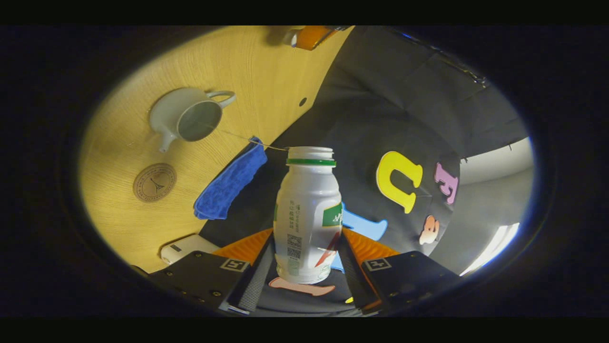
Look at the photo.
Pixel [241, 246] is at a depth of 106mm.
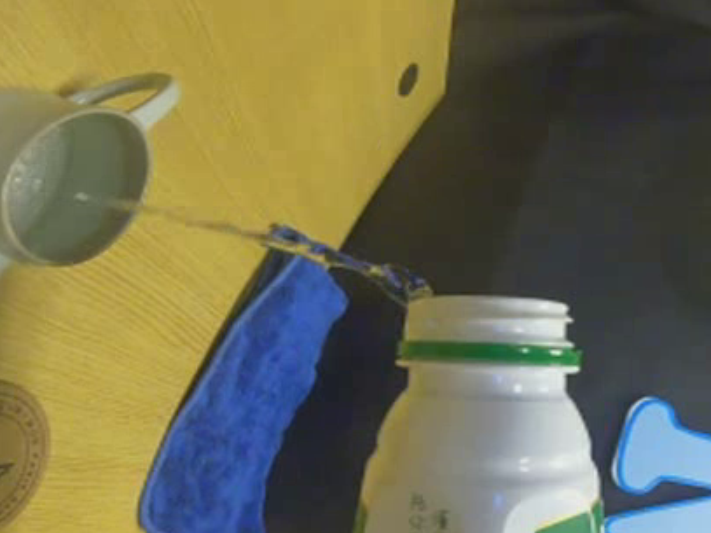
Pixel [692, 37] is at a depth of 687mm.
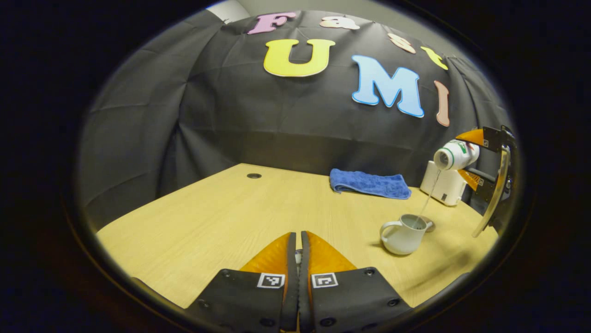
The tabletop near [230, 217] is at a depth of 285mm.
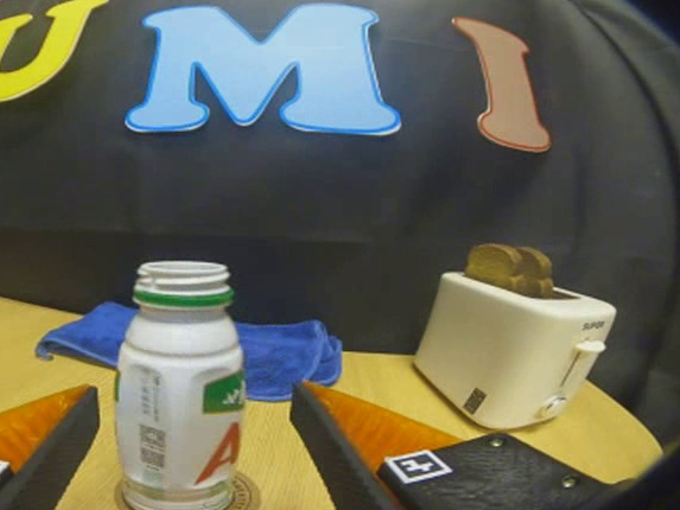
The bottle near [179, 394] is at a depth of 137mm.
